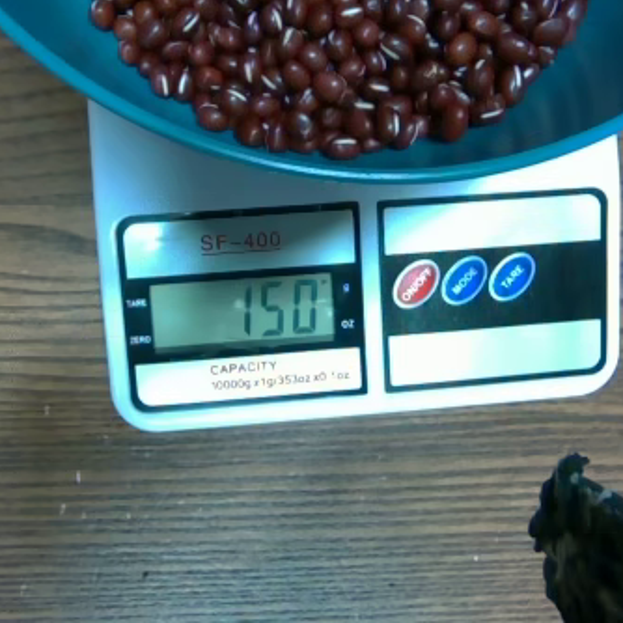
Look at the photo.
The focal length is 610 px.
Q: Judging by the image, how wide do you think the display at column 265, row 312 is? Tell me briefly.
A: 19 millimetres, roughly.
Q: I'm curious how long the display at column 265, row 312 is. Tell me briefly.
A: Looks like 52 millimetres.
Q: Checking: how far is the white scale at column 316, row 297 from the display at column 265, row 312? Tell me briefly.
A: Roughly 15 millimetres in a straight line.
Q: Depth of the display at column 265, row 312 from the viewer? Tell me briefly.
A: It's roughly 175 millimetres from the lens.
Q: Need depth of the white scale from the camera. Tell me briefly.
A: Around 175 millimetres.
